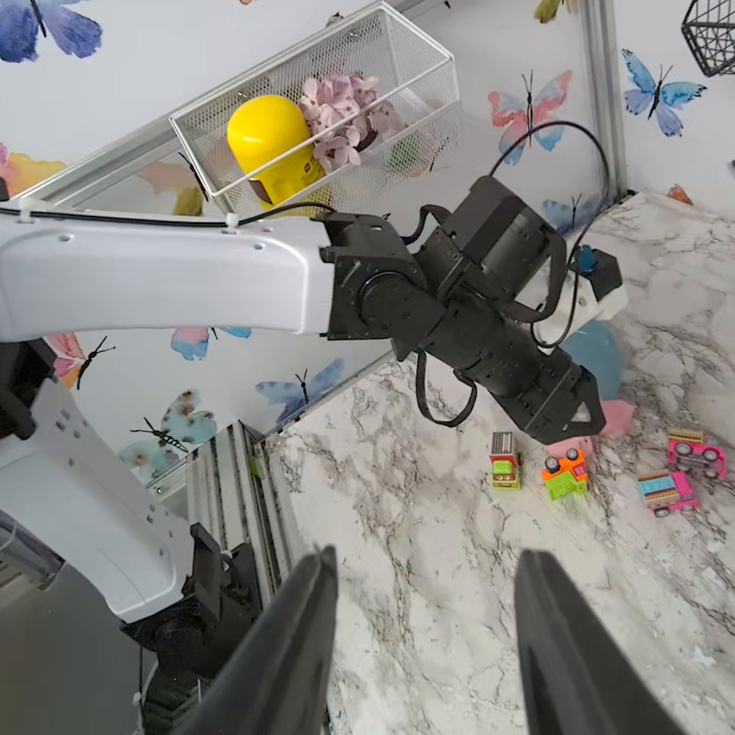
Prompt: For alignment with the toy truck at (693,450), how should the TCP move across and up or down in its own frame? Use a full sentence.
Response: The in-plane displacement from the gripper axis to the toy truck at (693,450) amounts to 262 millimetres right and 218 millimetres down.

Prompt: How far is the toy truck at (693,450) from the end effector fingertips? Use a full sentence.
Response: The gap from the gripper tips to the toy truck at (693,450) is around 444 millimetres.

